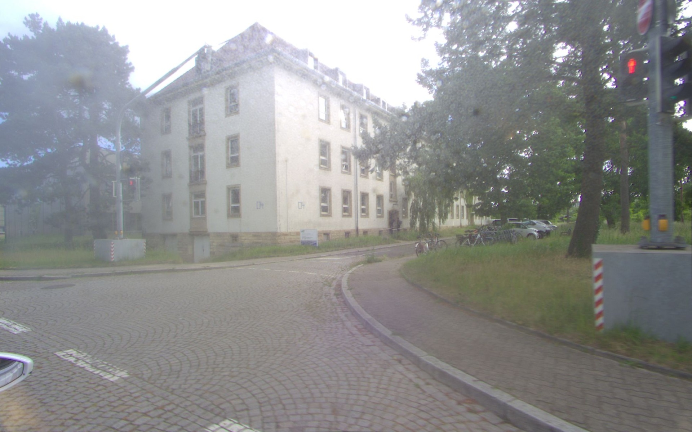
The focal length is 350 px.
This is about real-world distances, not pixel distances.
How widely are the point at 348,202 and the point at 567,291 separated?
79.8ft

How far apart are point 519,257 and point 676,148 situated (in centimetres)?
747

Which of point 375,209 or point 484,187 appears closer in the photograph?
point 484,187

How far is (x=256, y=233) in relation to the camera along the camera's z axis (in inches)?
938

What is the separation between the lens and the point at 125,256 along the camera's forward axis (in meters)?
14.9

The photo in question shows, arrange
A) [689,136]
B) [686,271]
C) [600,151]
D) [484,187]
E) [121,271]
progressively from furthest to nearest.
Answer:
[484,187], [121,271], [600,151], [689,136], [686,271]

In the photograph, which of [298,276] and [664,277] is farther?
[298,276]

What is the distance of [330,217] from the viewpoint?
27640 millimetres

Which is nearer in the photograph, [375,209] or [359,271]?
[359,271]

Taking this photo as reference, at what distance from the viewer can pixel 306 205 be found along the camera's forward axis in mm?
25189

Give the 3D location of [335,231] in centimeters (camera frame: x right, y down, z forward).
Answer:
(-90, 68, 2811)

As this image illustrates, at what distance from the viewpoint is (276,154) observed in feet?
74.9

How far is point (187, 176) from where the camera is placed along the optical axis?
2823cm

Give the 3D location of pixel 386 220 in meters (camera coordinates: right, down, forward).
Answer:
(4.00, -0.15, 35.58)

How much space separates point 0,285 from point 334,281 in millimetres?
9337

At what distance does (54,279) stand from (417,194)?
103ft

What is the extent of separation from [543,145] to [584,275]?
49.2 ft

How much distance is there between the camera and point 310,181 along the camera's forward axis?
84.1 feet

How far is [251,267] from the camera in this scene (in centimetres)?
1322

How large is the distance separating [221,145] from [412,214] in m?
20.9

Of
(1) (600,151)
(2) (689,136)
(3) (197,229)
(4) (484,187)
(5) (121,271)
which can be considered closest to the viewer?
(2) (689,136)

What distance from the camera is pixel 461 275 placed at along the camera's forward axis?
335 inches

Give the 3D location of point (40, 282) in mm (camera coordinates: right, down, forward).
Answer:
(-9128, 1704, 10541)
